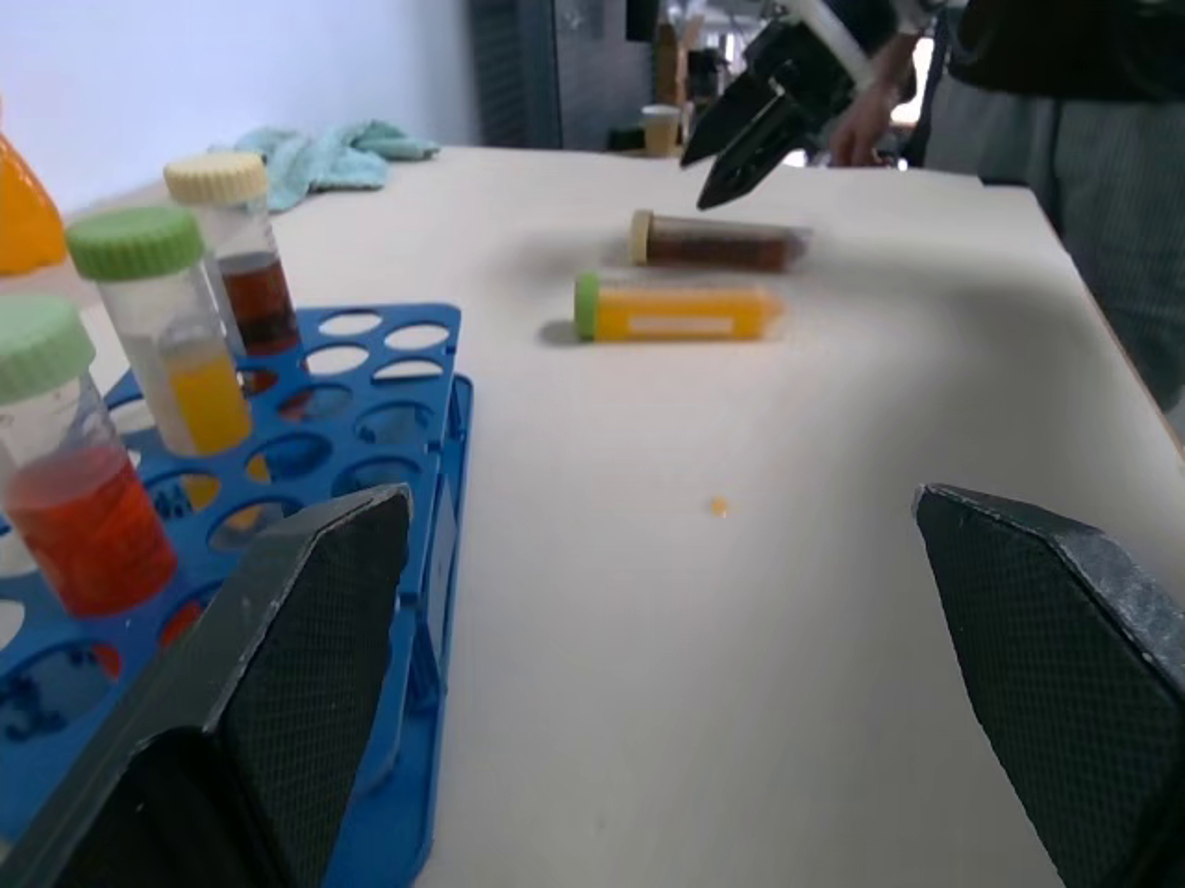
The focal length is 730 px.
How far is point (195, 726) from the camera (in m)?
0.054
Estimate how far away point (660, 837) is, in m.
0.173
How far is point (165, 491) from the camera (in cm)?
22.9
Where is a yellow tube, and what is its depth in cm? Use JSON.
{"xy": [615, 313], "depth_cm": 38.7}
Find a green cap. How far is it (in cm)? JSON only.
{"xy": [141, 241], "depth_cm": 19.5}
